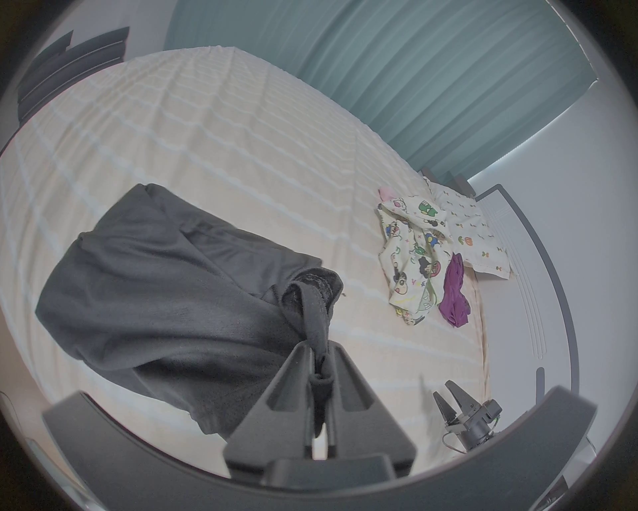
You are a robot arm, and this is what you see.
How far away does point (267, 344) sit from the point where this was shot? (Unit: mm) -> 165
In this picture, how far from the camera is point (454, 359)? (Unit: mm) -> 376
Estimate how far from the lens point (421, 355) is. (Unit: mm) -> 310
